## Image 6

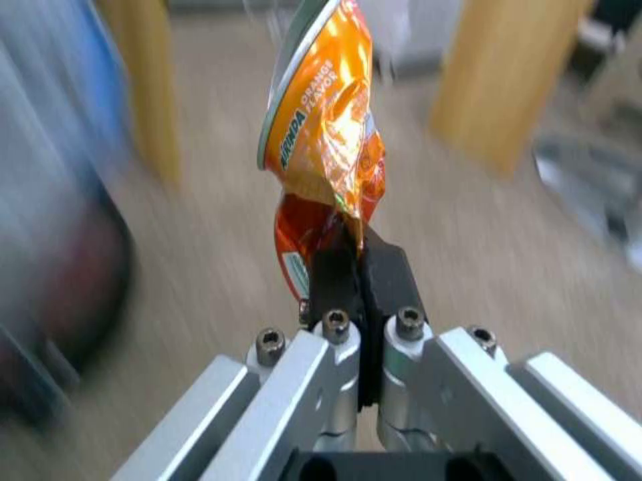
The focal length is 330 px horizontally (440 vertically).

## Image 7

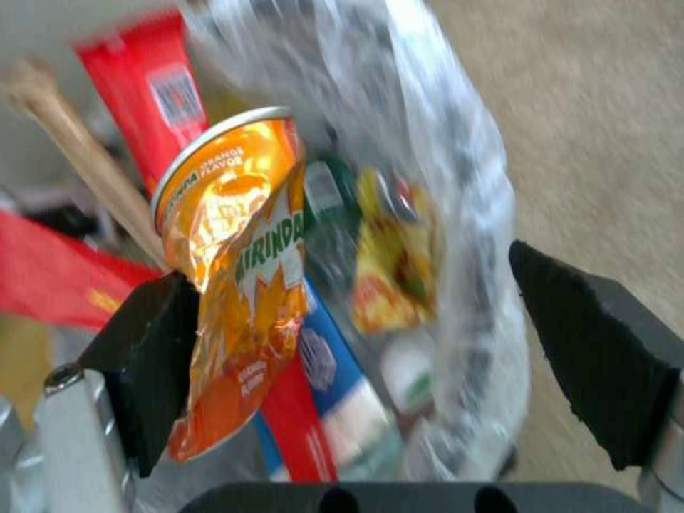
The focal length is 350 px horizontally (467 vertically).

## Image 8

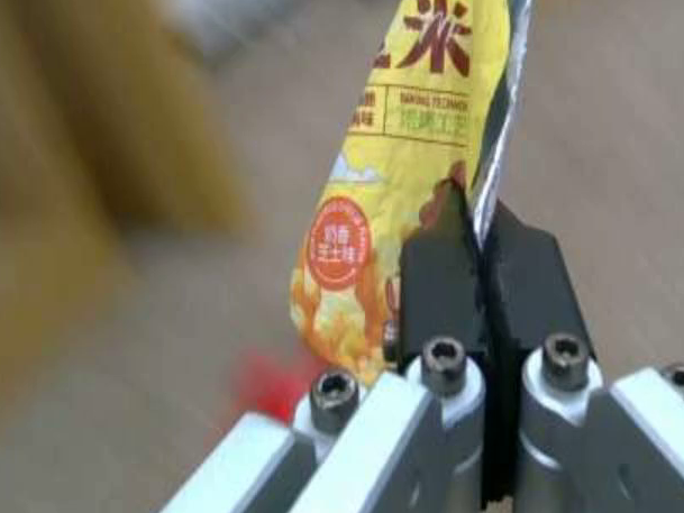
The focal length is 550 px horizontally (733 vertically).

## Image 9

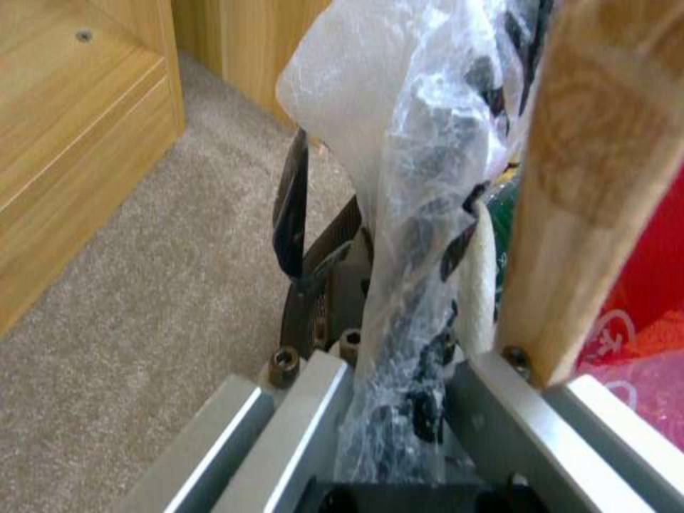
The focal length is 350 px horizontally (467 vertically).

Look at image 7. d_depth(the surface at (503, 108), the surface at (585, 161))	89 mm
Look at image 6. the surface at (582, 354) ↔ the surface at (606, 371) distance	30 mm
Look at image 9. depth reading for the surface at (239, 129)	498 mm
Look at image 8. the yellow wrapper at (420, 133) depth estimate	162 mm
